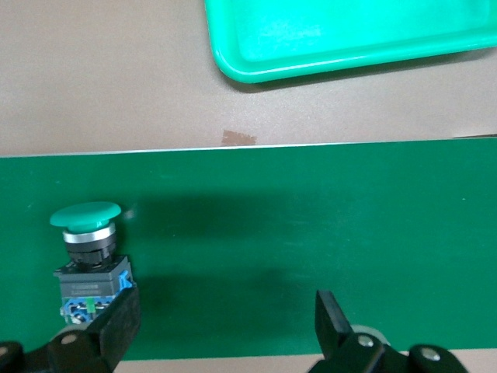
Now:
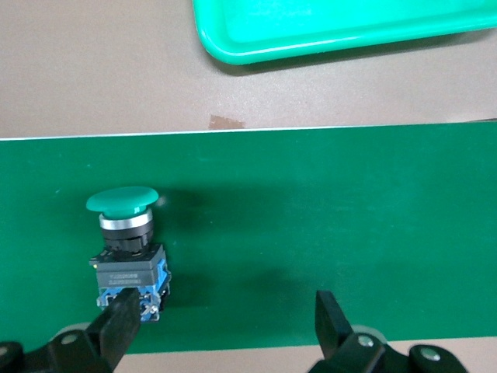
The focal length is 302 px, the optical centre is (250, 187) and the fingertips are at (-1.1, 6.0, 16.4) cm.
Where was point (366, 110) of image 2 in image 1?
[373, 125]
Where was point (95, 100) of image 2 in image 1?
[114, 117]
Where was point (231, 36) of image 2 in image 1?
[243, 56]
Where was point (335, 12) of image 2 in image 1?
[342, 32]
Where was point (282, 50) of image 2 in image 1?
[291, 70]
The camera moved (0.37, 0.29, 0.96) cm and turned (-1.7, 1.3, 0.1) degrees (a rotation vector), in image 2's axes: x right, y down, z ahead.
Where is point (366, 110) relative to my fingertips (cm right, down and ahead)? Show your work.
In image 1: (373, 125)
Lens distortion: small
Without the rotation = (373, 125) rotated by (1.7, -1.3, -0.1) degrees = (366, 116)
Parallax in y = 116 - 110 = 6 px, too small to triangulate
Estimated depth ~ 25.3 cm
Right of the camera = (x - centre x) * depth / focal length = (366 - 250) * 25.3 / 302 = 9.7 cm
Down from the camera = (y - centre y) * depth / focal length = (110 - 187) * 25.3 / 302 = -6.5 cm
From the fingertips = (right, down, depth) - fingertips = (9.7, -6.5, 25.3) - (-1.1, 6.0, 16.4) = (10.8, -12.5, 8.9) cm
Is that point where the fingertips would close? no
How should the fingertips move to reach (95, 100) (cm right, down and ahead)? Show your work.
In image 1: (114, 117)
Lens distortion: small
Without the rotation = (114, 117) rotated by (1.7, -1.3, -0.1) degrees = (104, 107)
Parallax in x = 104 - 95 = 9 px, too small to triangulate
Estimated depth ~ 24.9 cm
Right of the camera ~ -13.0 cm
Down from the camera ~ -7.3 cm
From the fingertips = (right, down, depth) - fingertips = (-13.0, -7.3, 24.9) - (-1.1, 6.0, 16.4) = (-11.9, -13.3, 8.5) cm
Is that point where the fingertips would close? no
